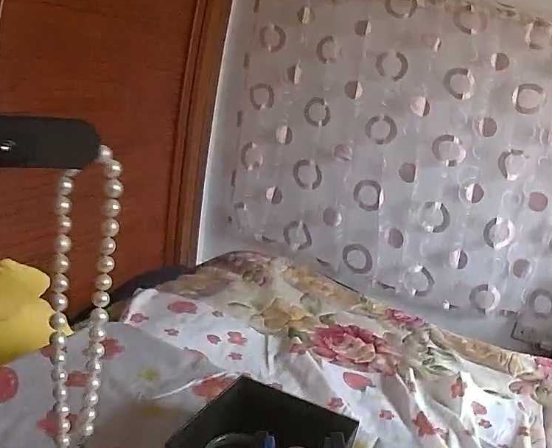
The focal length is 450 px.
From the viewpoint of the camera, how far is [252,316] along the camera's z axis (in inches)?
49.13

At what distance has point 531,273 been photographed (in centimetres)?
185.8

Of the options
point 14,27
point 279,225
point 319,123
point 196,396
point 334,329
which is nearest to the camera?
point 196,396

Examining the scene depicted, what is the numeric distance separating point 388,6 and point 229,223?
143.3cm

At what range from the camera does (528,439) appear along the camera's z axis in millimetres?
818

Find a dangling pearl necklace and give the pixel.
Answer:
(96, 310)

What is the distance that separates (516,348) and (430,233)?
2.320ft

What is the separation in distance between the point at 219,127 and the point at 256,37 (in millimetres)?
530

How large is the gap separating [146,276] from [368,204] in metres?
1.19

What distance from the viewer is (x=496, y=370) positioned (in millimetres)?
1152

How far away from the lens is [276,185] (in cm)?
236.7

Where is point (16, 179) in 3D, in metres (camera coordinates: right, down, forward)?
(-0.578, -0.132, 0.905)

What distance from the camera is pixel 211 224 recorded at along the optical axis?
2.57 metres

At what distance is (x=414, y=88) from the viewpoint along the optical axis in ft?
6.53

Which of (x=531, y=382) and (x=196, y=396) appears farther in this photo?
(x=531, y=382)

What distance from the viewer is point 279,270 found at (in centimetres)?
152.8

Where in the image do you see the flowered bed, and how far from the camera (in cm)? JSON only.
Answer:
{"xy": [449, 384], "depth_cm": 99.7}

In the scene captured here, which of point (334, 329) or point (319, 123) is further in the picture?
point (319, 123)

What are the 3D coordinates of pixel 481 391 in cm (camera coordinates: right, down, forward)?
(53.6, 41.3, 102.8)
